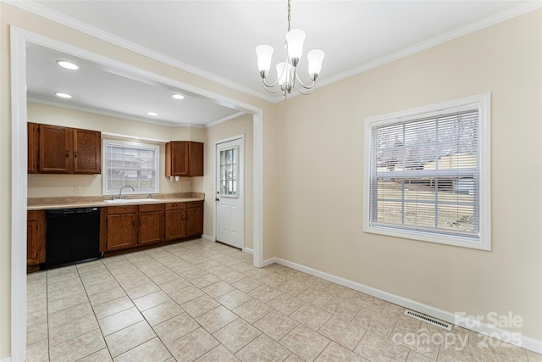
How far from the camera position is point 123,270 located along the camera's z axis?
340 centimetres

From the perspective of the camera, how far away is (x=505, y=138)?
6.20 ft

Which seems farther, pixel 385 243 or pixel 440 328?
pixel 385 243

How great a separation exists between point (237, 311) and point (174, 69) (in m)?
2.75

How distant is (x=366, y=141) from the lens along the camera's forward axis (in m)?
2.67

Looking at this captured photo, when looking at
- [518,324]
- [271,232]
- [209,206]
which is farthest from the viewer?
[209,206]

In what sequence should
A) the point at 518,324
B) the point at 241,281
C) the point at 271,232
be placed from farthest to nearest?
the point at 271,232, the point at 241,281, the point at 518,324

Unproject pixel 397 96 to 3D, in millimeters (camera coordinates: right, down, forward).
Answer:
(1383, -925, 2469)

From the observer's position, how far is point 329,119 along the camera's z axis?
3.04m

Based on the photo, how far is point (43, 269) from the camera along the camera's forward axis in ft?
11.1

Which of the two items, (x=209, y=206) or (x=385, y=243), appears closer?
(x=385, y=243)

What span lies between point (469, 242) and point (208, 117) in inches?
178

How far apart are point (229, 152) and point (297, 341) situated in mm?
3683

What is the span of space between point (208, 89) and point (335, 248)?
8.72 feet

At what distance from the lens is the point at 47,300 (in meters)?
2.53

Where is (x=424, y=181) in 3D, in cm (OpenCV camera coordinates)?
(160, 0, 236)

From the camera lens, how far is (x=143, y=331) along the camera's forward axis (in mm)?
2010

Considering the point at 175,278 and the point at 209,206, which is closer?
the point at 175,278

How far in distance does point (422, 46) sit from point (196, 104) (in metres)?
3.28

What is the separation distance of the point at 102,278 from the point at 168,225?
64.6 inches

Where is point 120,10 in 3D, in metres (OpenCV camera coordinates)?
(-1.23, -1.39, 1.85)

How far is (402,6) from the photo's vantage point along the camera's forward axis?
180cm

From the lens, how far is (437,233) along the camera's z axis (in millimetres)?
2275
